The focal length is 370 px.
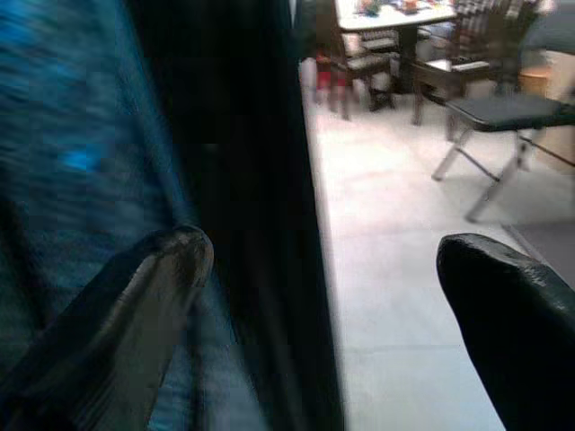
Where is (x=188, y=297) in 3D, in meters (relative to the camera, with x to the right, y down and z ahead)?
(-0.024, 0.021, 0.091)

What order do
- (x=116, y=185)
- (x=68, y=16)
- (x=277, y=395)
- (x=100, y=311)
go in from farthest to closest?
(x=277, y=395) → (x=116, y=185) → (x=68, y=16) → (x=100, y=311)

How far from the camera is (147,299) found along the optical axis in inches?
2.70

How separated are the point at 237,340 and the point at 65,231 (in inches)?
4.52

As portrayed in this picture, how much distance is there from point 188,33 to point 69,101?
0.052 metres

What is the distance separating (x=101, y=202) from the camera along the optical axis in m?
0.152

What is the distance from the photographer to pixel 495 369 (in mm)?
76

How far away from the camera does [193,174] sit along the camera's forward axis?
0.530 ft

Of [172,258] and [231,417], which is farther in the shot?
[231,417]

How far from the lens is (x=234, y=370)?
22.2cm

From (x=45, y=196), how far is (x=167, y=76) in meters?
0.070

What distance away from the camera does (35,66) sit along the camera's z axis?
130mm

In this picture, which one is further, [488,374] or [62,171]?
[62,171]

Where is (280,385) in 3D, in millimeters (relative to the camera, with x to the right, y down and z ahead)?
(-3, 121, 257)

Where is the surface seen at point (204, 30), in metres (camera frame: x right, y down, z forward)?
(-0.031, -0.071, 0.138)

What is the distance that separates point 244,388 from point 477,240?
192mm

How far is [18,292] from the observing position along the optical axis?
0.527ft

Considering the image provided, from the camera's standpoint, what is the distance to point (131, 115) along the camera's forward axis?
0.478ft

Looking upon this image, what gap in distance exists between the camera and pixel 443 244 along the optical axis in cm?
10.4

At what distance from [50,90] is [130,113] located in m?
0.028

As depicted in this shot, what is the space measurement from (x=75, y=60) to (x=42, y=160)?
0.041m

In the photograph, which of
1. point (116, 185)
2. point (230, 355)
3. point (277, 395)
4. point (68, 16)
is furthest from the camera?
point (277, 395)
